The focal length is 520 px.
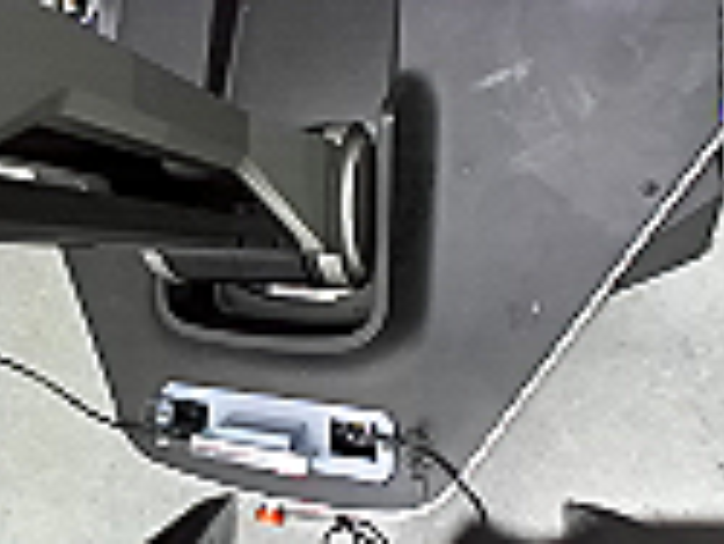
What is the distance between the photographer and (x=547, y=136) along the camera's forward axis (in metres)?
0.388

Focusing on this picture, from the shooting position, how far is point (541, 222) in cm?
38.3

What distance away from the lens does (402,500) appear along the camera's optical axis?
39.6cm

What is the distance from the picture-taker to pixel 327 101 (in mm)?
479

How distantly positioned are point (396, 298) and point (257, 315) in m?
0.153

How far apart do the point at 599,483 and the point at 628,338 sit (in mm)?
190

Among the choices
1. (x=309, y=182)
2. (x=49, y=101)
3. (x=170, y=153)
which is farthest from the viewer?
(x=309, y=182)

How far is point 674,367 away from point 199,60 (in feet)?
2.069

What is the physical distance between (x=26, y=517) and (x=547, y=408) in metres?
0.981

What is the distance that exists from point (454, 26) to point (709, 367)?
0.495 m

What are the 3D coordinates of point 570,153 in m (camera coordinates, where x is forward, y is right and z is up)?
(0.383, 0.148, 0.085)

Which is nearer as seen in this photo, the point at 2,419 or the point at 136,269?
the point at 136,269

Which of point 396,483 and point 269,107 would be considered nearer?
point 396,483

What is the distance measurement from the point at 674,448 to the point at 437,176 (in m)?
0.477

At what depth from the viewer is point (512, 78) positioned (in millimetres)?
398

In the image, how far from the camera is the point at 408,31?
1.395 ft

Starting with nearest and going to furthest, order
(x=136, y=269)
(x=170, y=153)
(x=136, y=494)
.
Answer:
(x=170, y=153) → (x=136, y=269) → (x=136, y=494)

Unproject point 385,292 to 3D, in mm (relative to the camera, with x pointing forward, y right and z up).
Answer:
(377, 16, -15)

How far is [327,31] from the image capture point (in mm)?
498

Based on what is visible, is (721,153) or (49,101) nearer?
(49,101)

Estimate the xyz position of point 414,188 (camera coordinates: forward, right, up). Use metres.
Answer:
(0.409, 0.040, 0.065)

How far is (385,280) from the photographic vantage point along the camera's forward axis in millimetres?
379

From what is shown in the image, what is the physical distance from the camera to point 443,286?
39.7 cm
